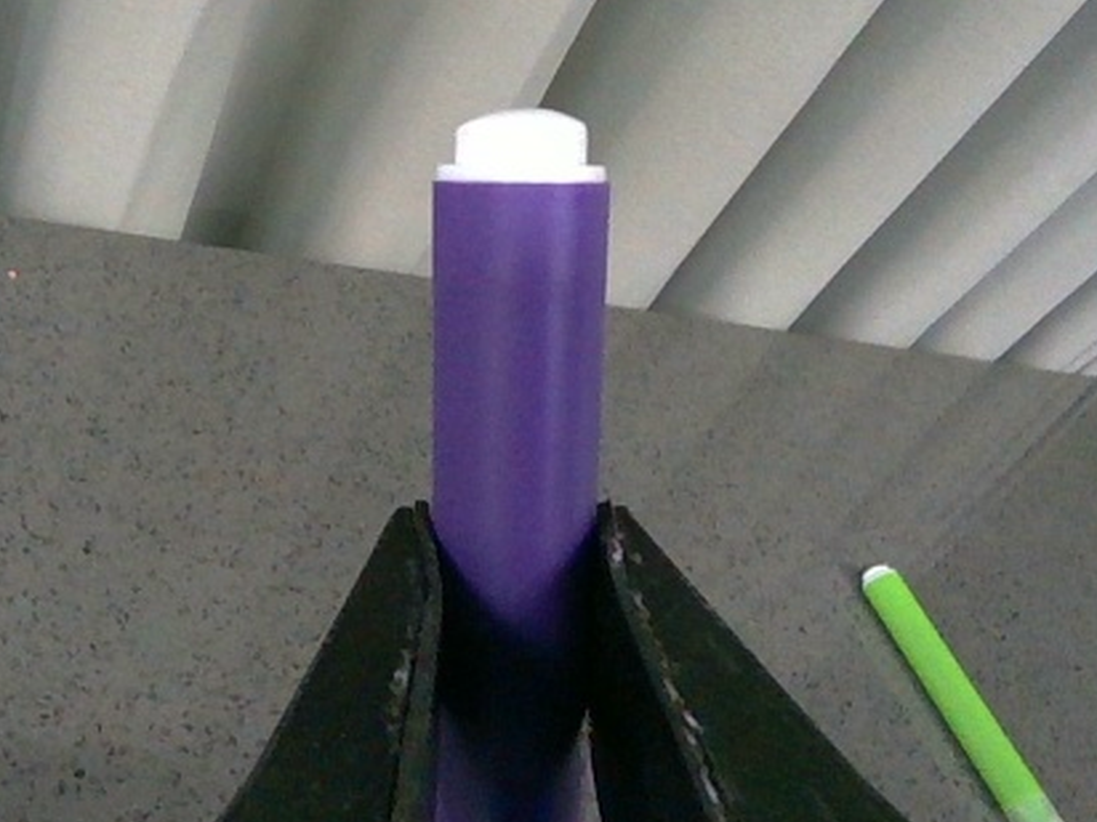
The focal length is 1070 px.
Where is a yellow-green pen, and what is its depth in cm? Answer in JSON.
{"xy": [1018, 791], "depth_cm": 38.5}
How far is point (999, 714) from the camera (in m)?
0.43
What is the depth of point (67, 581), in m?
0.30
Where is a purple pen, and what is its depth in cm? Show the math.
Position in the image: (520, 198)
Edges: (435, 528), (589, 530)
Apparent size = sqrt((589 - 435)^2 + (530 - 528)^2) = 154 px
Real size ≈ 1.3 cm
Depth = focal length * real size / apparent size = 1070 * 1.3 / 154 = 9.0 cm
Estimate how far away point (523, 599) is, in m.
0.09
